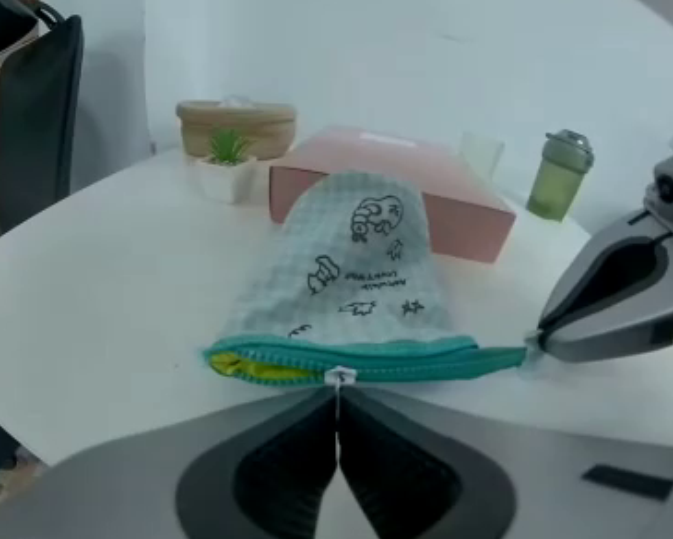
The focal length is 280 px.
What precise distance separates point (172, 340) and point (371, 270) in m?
0.137

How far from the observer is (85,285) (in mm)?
167

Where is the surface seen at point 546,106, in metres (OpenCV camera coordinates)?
(0.492, -0.374, 0.494)

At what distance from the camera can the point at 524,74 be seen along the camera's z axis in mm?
467

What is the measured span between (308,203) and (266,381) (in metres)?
0.130

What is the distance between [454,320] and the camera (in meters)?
0.195

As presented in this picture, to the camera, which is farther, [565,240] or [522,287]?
[565,240]

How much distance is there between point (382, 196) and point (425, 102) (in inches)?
19.94

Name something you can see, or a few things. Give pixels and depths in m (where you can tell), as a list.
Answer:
- teal zipper (430, 362): 0.134 m
- black chair (39, 122)

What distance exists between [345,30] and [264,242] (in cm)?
54.8

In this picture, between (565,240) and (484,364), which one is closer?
(484,364)

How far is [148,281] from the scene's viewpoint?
18.3 centimetres

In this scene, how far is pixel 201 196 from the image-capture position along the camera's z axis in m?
0.310

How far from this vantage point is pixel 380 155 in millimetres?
324

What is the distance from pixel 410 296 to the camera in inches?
6.99

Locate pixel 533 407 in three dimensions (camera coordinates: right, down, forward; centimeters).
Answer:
(11.9, 8.5, 14.0)

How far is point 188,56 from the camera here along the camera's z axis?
0.498m

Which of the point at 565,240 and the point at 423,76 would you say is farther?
the point at 423,76
